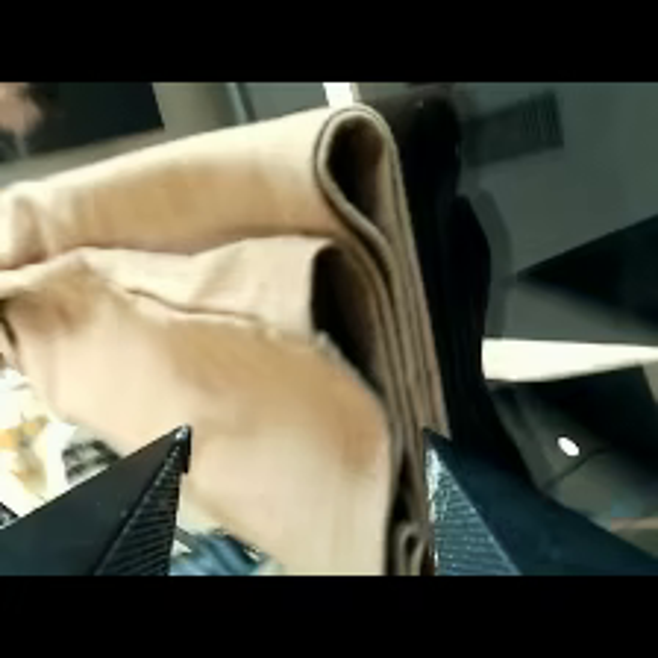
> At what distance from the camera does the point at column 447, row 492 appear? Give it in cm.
14 cm
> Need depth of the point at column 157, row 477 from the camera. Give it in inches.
5 in
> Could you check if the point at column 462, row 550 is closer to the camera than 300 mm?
yes
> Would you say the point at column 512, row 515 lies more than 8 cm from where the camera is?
yes
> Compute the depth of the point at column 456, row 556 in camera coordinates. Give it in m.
0.14 m
